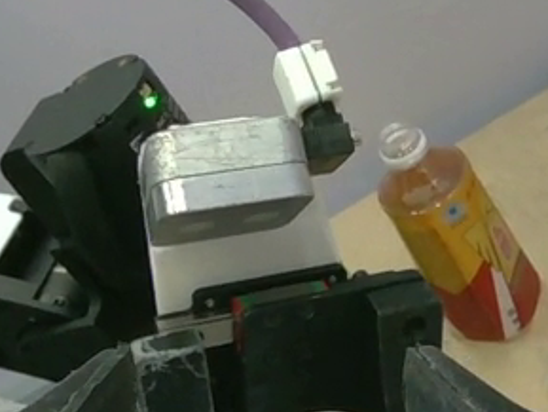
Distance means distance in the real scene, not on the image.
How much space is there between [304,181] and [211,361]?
0.070 m

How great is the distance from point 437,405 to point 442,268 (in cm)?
45.9

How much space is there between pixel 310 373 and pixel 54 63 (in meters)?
0.530

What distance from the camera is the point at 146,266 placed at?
316 mm

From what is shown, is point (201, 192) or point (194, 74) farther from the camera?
point (194, 74)

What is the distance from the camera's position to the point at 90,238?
0.305 m

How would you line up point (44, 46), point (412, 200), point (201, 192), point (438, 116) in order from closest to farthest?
point (201, 192), point (412, 200), point (44, 46), point (438, 116)

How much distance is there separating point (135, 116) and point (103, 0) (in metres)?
0.437

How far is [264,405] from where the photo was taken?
0.849 ft

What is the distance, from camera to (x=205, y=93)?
752 millimetres

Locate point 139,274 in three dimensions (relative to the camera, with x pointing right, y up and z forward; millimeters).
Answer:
(-51, -26, 316)

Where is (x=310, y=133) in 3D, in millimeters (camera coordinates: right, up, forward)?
(10, 20, 230)

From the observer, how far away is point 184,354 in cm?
23.0

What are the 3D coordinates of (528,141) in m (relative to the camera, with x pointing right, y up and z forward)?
(0.230, 0.059, 0.741)

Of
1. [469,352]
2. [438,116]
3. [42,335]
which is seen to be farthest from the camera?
[438,116]

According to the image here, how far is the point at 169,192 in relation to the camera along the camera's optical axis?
213 mm

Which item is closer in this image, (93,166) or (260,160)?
(260,160)

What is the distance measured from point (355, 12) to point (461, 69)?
0.123 m

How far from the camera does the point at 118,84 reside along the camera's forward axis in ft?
0.998

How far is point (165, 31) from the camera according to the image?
717 millimetres

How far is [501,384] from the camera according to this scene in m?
0.575

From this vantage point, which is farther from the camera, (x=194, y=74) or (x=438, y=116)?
(x=438, y=116)

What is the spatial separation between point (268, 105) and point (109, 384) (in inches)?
26.05
